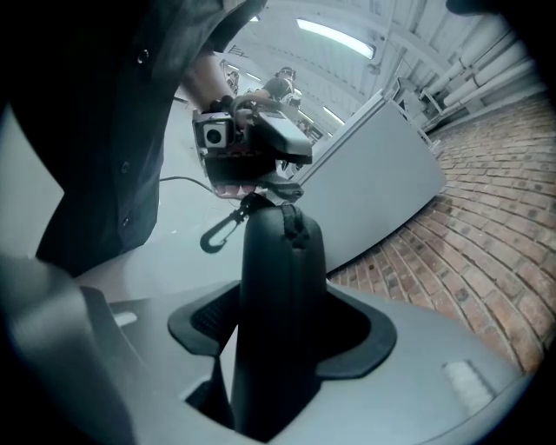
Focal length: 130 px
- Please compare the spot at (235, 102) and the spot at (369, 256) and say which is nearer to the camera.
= spot at (235, 102)
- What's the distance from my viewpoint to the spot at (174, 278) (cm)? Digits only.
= 19.7
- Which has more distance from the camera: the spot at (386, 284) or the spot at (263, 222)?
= spot at (386, 284)
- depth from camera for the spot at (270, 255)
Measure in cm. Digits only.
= 8.2
